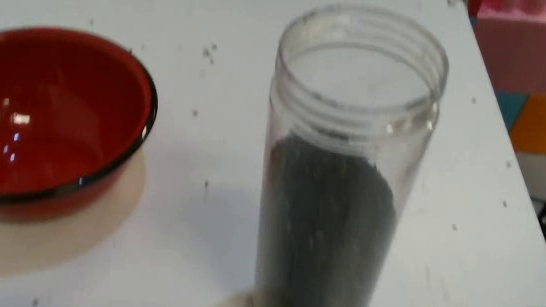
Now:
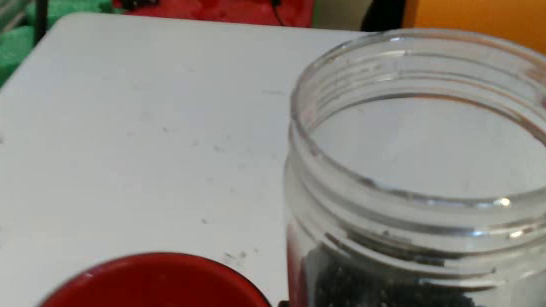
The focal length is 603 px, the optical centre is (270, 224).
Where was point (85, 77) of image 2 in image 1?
out of view
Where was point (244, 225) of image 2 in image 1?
[132, 27]
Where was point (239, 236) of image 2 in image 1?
[127, 36]
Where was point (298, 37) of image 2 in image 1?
out of view
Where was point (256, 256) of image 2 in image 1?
[144, 54]
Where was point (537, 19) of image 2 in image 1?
out of view
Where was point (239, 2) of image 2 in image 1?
out of view
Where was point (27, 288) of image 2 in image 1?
out of view
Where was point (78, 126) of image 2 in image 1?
out of view
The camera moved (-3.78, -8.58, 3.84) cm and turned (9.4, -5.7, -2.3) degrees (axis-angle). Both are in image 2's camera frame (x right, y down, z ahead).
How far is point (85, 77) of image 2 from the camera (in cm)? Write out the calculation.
Match in image 1: out of view, so can't triangulate
Depth ~ 69.5 cm
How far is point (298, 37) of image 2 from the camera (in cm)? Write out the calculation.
Match in image 1: out of view, so can't triangulate
Depth ~ 78.4 cm
